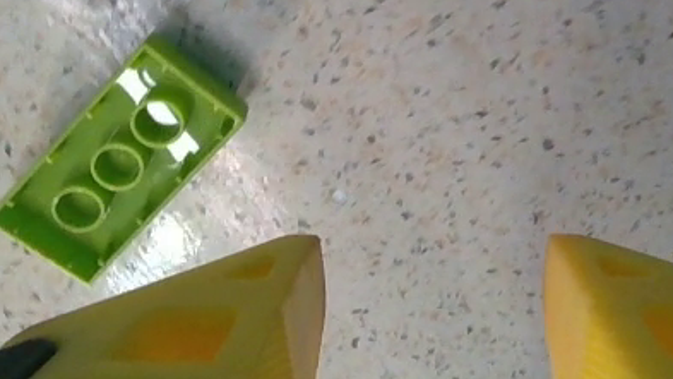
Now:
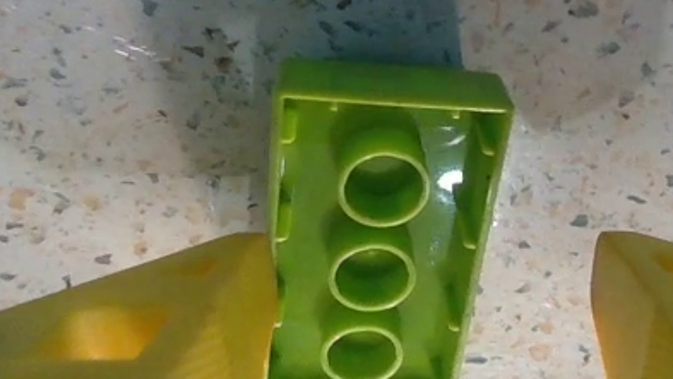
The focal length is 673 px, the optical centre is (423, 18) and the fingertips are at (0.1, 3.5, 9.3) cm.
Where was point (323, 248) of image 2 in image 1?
[100, 139]
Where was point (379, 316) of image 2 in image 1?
[105, 192]
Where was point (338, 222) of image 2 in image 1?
[121, 128]
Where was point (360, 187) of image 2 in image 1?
[145, 117]
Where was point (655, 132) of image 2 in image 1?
[306, 190]
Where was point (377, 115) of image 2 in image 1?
[178, 86]
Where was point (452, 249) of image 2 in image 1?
[166, 180]
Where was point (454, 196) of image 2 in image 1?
[186, 152]
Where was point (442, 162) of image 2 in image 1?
[194, 131]
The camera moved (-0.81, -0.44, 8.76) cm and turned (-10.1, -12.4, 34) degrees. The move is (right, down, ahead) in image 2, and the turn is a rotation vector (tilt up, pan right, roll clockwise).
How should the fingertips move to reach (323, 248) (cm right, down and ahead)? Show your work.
Same point in image 1: (100, 139)
Lens distortion: small
Without the rotation = (100, 139) rotated by (10.1, 12.4, -34) degrees = (341, 126)
Disparity in y = 126 - 248 = -122 px
Pixels from centre = 126 - 18 = 108 px
Depth = (focal length · move down - pixels from centre · move ahead) / disparity = (673 · (-0.44) - 108 · 8.76) / (-122) = (-296.12 - 946.08) / (-122) = -1242.2 / (-122) = 10.2 cm
Right of the camera = (x - centre x) · depth / focal length = (323 - 423) · 10.2 / 673 = -1.5 cm
Down from the camera = (y - centre y) · depth / focal length = (248 - 18) · 10.2 / 673 = 3.5 cm
From the fingertips = (right, down, depth) - fingertips = (-1.5, 3.5, 10.2) - (0.1, 3.5, 9.3) = (-1.6, 0.0, 0.9) cm
Would the fingertips close on that exact spot? maybe
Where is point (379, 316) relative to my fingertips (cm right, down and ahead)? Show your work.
Same point in image 1: (105, 192)
Lens distortion: small
Without the rotation = (105, 192) rotated by (10.1, 12.4, -34) degrees = (372, 162)
Disparity in y = 162 - 316 = -154 px
Pixels from centre = 162 - 18 = 144 px
Depth = (focal length · move down - pixels from centre · move ahead) / disparity = (673 · (-0.44) - 144 · 8.76) / (-154) = (-296.12 - 1261.44) / (-154) = -1557.56 / (-154) = 10.1 cm
Right of the camera = (x - centre x) · depth / focal length = (379 - 423) · 10.1 / 673 = -0.7 cm
Down from the camera = (y - centre y) · depth / focal length = (316 - 18) · 10.1 / 673 = 4.5 cm
From the fingertips = (right, down, depth) - fingertips = (-0.7, 4.5, 10.1) - (0.1, 3.5, 9.3) = (-0.8, 1.0, 0.8) cm
Would the fingertips close on that exact spot? maybe
